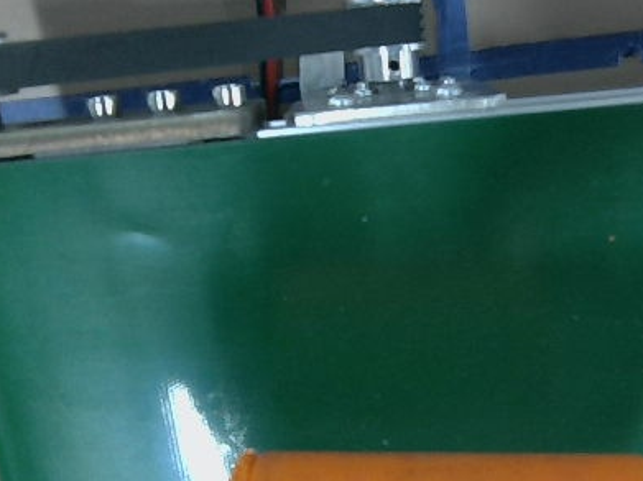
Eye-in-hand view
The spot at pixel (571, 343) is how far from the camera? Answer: About 17.7 cm from the camera.
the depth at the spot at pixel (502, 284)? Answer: 17.4 cm.
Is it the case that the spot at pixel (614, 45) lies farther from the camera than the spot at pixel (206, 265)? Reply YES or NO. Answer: YES
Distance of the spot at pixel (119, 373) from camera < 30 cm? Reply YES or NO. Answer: YES
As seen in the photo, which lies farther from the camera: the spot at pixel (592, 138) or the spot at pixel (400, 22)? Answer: The farther one is the spot at pixel (400, 22).
